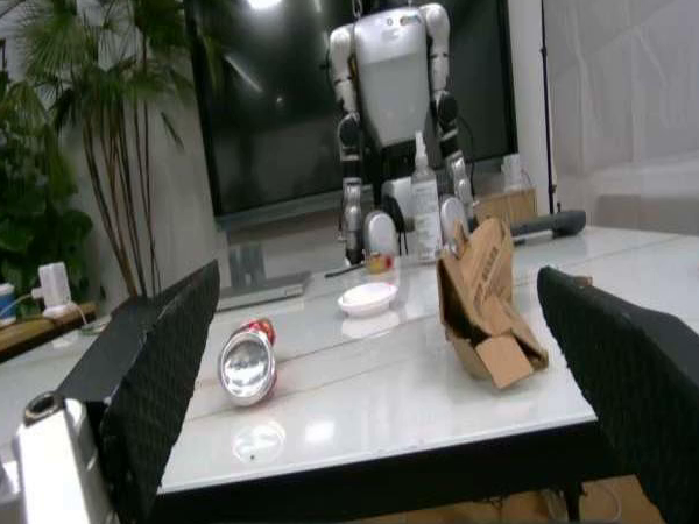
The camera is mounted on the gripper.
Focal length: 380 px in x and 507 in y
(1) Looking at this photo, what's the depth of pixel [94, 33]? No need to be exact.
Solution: 218 cm
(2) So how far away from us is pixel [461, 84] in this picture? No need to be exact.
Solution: 223 cm
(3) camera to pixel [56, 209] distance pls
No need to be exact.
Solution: 234 cm
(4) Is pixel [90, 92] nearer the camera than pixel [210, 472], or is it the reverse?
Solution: pixel [210, 472]
